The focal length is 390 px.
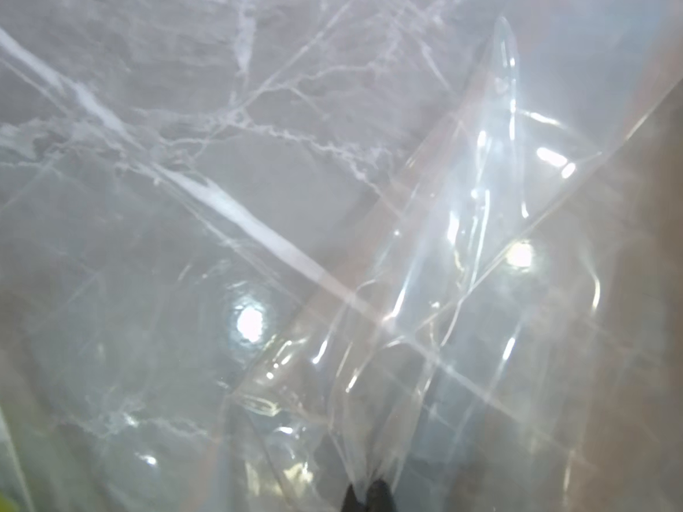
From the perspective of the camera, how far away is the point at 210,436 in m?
0.107

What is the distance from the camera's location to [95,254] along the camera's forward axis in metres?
0.118

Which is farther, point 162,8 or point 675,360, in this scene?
point 162,8

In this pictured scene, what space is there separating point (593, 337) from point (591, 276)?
0.046 feet

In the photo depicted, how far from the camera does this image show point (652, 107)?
3.56 inches

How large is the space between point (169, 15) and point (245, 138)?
40mm

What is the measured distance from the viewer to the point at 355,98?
105mm

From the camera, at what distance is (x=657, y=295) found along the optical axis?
0.087m

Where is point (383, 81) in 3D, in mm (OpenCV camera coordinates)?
(12, -42, 104)

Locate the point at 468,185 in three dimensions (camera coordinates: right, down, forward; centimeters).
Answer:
(3.3, -1.7, 9.8)

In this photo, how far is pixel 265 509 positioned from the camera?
0.337 ft

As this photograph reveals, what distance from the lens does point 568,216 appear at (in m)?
0.093

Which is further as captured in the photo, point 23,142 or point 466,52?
point 23,142

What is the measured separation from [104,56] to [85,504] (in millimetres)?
120

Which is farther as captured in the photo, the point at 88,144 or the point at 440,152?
the point at 88,144

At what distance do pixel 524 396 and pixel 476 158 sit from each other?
2.26 inches

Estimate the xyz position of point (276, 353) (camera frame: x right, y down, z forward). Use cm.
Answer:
(-1.7, 2.5, 10.5)

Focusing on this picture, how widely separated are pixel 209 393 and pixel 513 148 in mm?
101

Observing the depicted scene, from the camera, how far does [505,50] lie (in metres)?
0.098

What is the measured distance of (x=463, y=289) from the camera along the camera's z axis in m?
0.097

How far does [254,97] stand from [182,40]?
0.086ft
